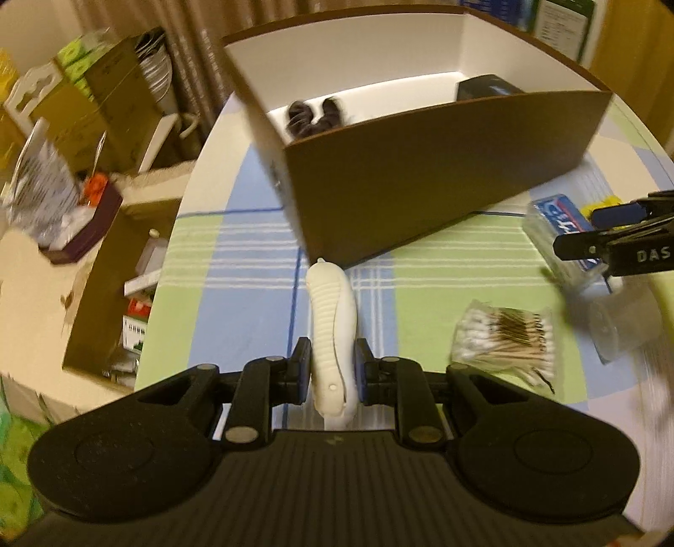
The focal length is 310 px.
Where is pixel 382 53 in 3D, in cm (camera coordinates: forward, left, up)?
(32.4, -6.1, 26.9)

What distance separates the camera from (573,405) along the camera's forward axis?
0.156 metres

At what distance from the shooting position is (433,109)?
135 mm

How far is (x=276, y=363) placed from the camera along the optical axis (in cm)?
10.2

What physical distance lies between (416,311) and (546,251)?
0.128m

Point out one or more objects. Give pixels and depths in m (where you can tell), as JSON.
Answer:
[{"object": "clear plastic cup", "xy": [623, 328]}, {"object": "white ribbed handle", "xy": [331, 311], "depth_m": 0.149}, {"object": "brown cardboard box", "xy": [421, 185], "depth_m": 0.182}, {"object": "case", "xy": [560, 219], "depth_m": 0.206}]

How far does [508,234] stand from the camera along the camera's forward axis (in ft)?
0.776

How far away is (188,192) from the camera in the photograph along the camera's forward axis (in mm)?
284

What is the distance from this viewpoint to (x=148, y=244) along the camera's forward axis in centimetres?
56.5

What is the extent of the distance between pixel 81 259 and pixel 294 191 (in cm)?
77.1

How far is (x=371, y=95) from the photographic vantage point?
1.132ft

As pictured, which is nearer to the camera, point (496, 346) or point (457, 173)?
point (496, 346)

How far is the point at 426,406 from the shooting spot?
0.071 metres

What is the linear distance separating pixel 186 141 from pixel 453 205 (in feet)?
4.366

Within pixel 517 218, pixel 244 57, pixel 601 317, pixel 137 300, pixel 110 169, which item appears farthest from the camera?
pixel 110 169

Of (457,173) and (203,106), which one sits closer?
(457,173)

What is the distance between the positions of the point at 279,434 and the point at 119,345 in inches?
21.98

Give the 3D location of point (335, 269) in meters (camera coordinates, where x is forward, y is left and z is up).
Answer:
(0.173, 0.000, -0.001)
